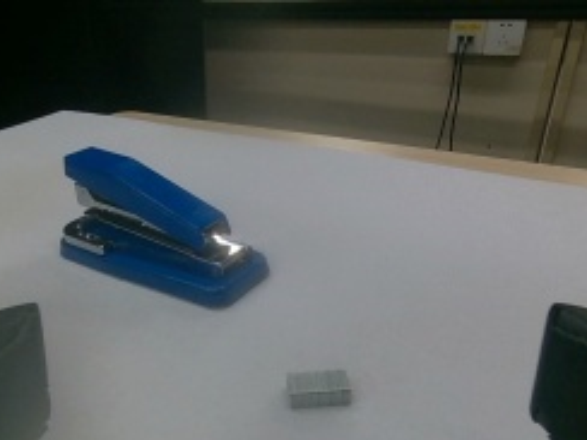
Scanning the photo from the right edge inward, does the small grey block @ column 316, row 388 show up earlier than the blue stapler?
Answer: yes
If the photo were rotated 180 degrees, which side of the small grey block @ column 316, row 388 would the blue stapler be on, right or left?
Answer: right
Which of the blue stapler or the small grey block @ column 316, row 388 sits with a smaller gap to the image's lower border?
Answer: the small grey block
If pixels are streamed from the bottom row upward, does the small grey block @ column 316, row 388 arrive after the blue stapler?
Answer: no
